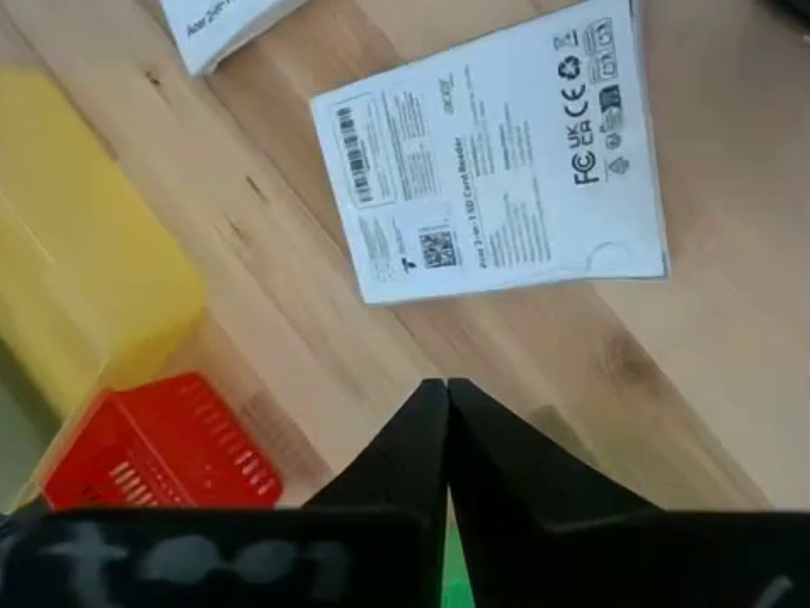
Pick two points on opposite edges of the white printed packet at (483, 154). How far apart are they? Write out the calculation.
Real size ≈ 11.5 cm
Edge pixels: (328, 173), (651, 134)
Size in pixels = √((651 − 328)² + (173 − 134)²) = 325 px
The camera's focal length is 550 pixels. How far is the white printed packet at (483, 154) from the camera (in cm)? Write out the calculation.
Distance from the camera = focal length × real size ÷ size in pixels = 550 × 11.5 ÷ 325 = 19.5 cm
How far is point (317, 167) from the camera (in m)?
0.239
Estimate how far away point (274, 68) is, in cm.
23.3
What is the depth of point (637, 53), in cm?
15.4
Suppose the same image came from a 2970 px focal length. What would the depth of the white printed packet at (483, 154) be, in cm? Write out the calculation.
Distance from the camera = focal length × real size ÷ size in pixels = 2970 × 11.5 ÷ 325 = 105.1 cm
